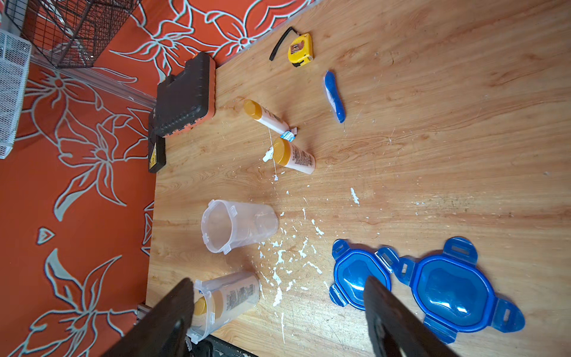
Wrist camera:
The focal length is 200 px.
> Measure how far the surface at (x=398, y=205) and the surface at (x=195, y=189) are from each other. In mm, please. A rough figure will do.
541 mm.
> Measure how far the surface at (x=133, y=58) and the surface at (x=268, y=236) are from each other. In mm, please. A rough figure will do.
677 mm.
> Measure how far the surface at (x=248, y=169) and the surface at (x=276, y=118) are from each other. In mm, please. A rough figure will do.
154 mm.
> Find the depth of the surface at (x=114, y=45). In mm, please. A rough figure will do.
587 mm.
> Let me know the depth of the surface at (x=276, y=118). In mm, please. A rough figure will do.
409 mm.
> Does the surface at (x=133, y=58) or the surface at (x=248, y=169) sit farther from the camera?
The surface at (x=133, y=58).
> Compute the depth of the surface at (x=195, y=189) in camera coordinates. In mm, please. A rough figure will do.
620 mm.
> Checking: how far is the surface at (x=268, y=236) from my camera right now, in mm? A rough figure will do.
418 mm.
